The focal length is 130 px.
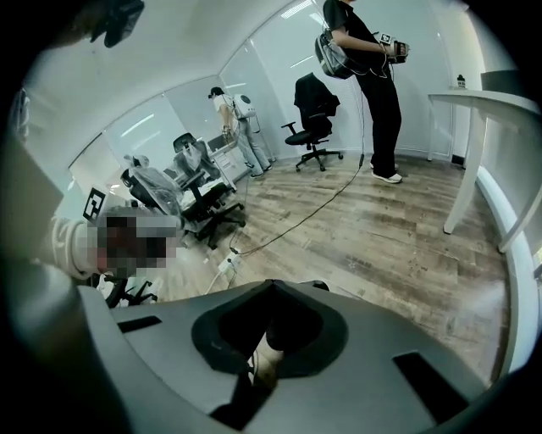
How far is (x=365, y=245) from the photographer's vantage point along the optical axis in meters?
0.666

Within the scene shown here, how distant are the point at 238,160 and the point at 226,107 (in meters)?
1.232

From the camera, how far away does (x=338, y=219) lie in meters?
0.885

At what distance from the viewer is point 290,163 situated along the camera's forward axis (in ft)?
7.047

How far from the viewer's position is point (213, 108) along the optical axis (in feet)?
6.502

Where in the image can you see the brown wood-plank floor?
(398, 228)

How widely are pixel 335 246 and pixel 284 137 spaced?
2.231 metres

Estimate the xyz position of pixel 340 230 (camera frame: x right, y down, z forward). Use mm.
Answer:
(441, 73, 812)

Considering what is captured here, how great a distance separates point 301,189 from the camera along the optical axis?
1383 millimetres

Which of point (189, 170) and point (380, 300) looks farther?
point (189, 170)

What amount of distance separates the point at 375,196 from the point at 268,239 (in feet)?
3.102

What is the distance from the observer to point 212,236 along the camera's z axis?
121.9 cm

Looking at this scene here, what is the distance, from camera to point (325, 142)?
1.769 meters

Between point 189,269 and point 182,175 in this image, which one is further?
point 182,175

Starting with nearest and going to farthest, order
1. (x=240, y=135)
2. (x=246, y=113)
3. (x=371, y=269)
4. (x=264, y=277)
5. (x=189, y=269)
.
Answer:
(x=371, y=269), (x=264, y=277), (x=189, y=269), (x=246, y=113), (x=240, y=135)

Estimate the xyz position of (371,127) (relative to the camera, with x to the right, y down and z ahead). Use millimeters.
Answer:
(1219, -1166, 1184)

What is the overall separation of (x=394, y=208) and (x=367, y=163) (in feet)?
2.716

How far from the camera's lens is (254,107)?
6.575 ft
